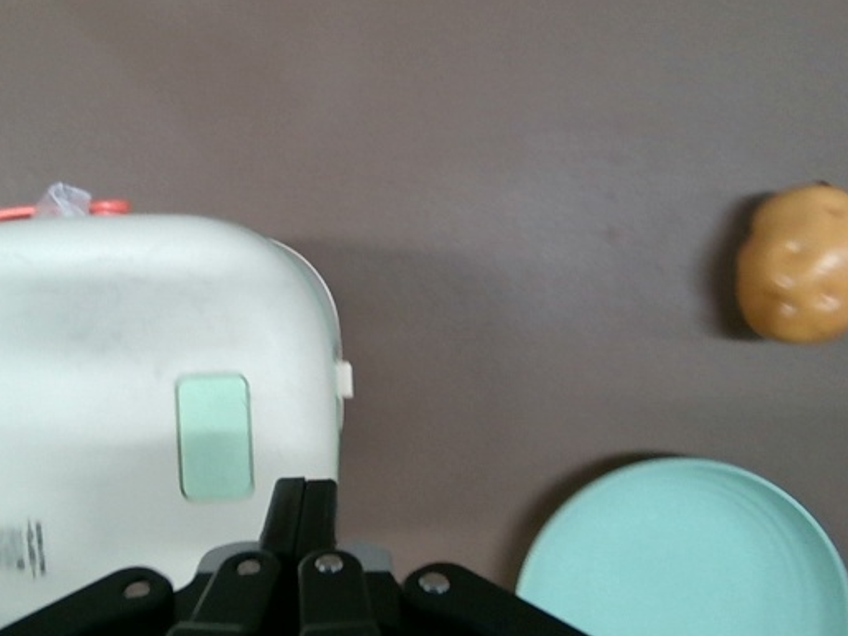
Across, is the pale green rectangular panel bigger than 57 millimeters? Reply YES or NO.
NO.
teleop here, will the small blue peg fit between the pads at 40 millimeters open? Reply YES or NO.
I can't spot any small blue peg.
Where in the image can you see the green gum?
I'd need a view that shows the green gum, and this one doesn't.
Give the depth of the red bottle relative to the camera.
There isn't a red bottle in this view.
